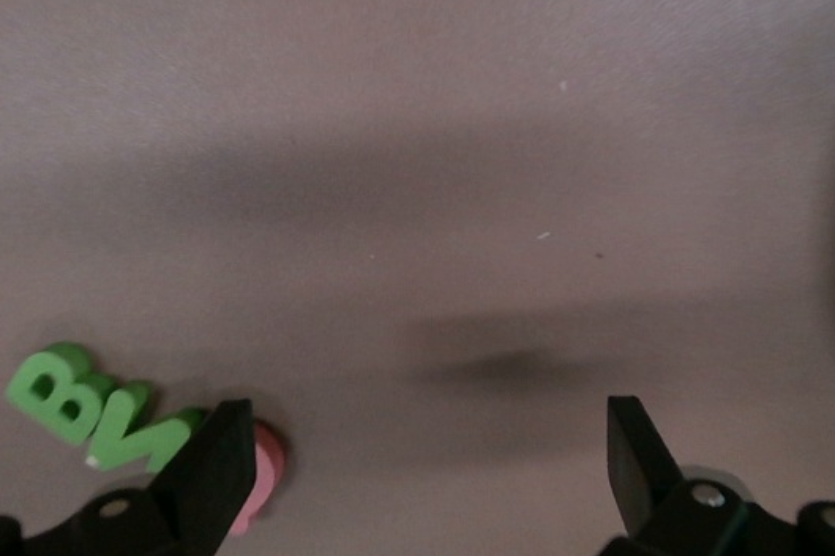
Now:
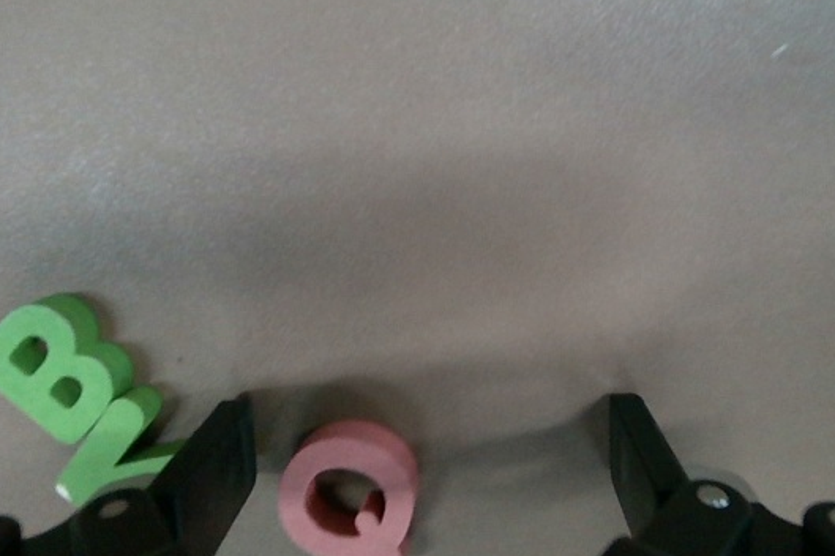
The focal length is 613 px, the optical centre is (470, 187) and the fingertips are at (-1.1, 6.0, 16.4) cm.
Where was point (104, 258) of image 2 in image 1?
[95, 319]
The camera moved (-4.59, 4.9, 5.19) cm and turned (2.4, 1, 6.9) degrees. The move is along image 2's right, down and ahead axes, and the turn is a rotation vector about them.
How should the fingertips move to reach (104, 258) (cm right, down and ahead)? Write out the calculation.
Match in image 1: (95, 319)
Lens distortion: small
Without the rotation = (95, 319) rotated by (-2.4, -1, -6.9) degrees = (96, 394)
Disparity in y = 394 - 258 = 136 px
Pixels from centre = 394 - 187 = 207 px
Depth = (focal length * move down - pixels from centre * move ahead) / disparity = (613 * 4.9 - 207 * 5.19) / 136 = (3003.7 - 1074.33) / 136 = 1929.37 / 136 = 14.2 cm
Right of the camera = (x - centre x) * depth / focal length = (104 - 470) * 14.2 / 613 = -8.5 cm
Down from the camera = (y - centre y) * depth / focal length = (258 - 187) * 14.2 / 613 = 1.6 cm
From the fingertips = (right, down, depth) - fingertips = (-8.5, 1.6, 14.2) - (-1.1, 6.0, 16.4) = (-7.4, -4.4, -2.2) cm
Would closing now pinch that exact spot? no
